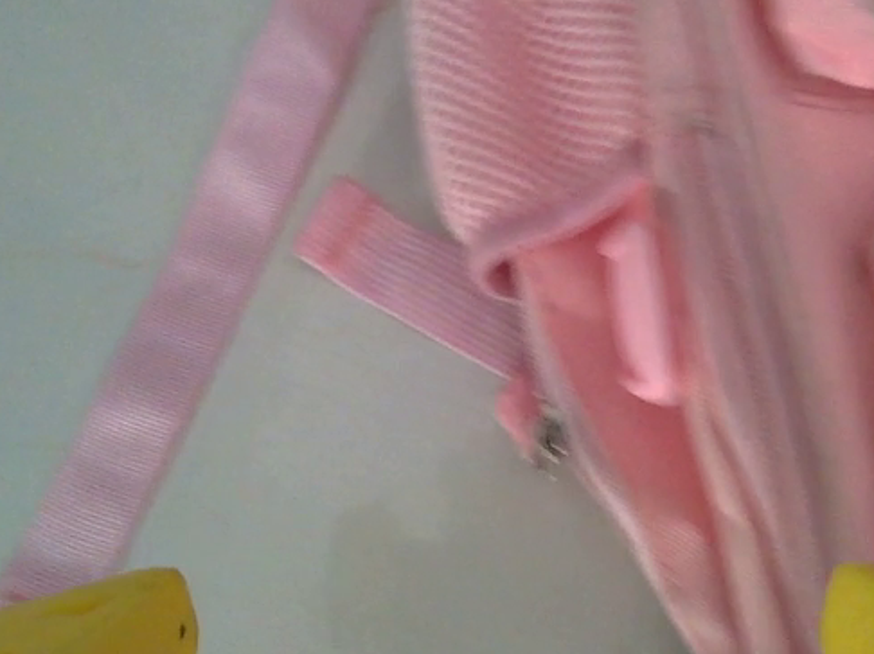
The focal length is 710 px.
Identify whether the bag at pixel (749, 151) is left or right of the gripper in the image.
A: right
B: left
A
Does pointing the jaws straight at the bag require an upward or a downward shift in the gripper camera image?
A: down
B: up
B
